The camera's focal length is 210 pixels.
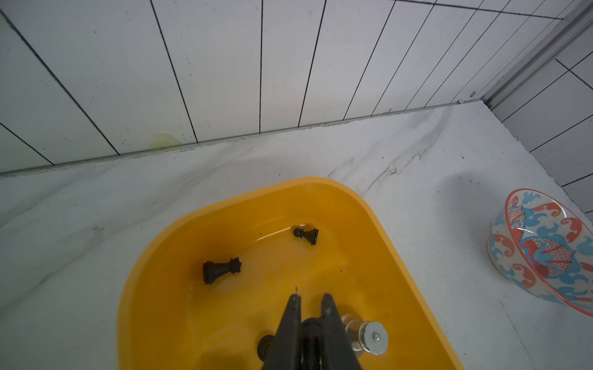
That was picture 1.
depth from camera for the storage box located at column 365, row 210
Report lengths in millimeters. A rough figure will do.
It's roughly 162 millimetres from the lens.
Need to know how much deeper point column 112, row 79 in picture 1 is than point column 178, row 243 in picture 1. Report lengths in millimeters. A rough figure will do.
It's 35 millimetres farther away.
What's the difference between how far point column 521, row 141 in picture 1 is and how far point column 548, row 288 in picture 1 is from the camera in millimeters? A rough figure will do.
By about 251 millimetres.
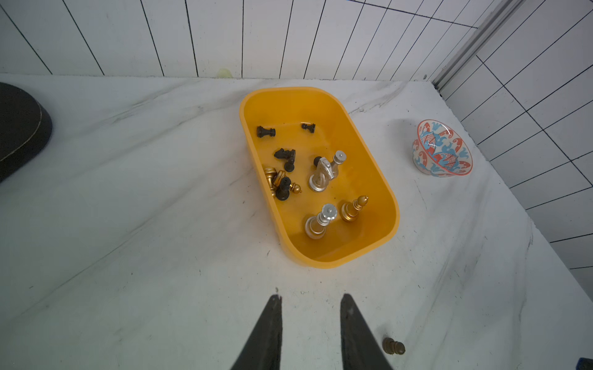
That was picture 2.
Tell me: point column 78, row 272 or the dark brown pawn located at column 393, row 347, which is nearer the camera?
That's point column 78, row 272.
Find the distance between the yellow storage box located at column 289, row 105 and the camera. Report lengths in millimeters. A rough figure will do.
That's 335 millimetres.
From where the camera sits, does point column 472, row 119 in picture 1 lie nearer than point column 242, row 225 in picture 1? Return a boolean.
False
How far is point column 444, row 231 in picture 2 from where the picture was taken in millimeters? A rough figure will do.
That's 365 millimetres.
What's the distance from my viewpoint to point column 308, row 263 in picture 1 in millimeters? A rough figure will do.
Point column 308, row 263 in picture 1 sits about 192 millimetres away.
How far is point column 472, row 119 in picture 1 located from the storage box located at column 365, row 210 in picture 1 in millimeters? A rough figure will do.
My estimate is 350 millimetres.
